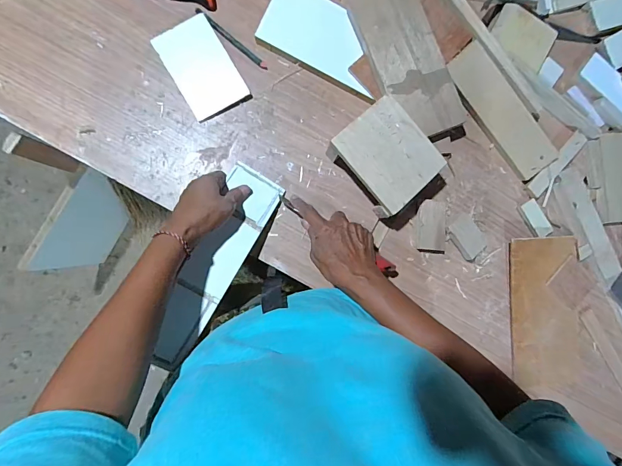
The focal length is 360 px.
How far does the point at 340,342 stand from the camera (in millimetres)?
288

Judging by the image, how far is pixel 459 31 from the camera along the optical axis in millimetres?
507

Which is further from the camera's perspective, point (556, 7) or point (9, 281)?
point (9, 281)

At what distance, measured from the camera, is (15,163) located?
122.0 centimetres

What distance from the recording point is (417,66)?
48.4 cm

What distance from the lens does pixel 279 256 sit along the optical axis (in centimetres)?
50.5

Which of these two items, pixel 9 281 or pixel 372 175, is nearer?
pixel 372 175

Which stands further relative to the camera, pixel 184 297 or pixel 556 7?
pixel 556 7

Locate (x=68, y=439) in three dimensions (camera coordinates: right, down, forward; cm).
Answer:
(-16.2, 13.9, 25.9)

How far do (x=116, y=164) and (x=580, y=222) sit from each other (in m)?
0.664

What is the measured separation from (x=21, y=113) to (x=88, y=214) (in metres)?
0.604

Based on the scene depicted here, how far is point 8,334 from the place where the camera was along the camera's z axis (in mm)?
1226

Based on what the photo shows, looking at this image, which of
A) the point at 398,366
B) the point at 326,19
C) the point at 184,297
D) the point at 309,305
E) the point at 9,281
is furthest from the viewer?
the point at 9,281

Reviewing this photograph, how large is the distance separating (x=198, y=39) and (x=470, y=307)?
1.749 feet

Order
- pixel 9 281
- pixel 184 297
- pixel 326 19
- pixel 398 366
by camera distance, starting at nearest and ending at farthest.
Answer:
pixel 398 366, pixel 184 297, pixel 326 19, pixel 9 281

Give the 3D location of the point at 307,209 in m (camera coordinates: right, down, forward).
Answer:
(-0.002, -0.030, 0.461)

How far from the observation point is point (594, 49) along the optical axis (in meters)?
0.542

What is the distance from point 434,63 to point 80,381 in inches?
20.63

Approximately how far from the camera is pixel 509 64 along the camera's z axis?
1.660ft

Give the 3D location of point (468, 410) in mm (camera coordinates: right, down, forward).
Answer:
(101, 113, 225)

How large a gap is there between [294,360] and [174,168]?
340 millimetres

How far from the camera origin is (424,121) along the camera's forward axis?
0.484 metres

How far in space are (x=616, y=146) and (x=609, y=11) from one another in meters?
0.216
